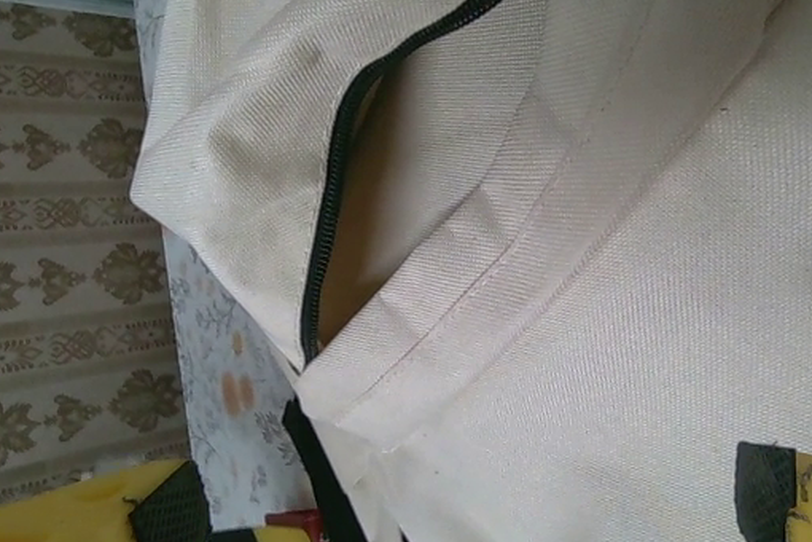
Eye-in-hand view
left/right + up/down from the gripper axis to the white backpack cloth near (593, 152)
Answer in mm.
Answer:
right by 26 millimeters, up by 34 millimeters
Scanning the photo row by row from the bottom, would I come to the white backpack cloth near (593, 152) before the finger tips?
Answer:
no
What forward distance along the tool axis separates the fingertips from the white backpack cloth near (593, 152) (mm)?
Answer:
58 millimeters
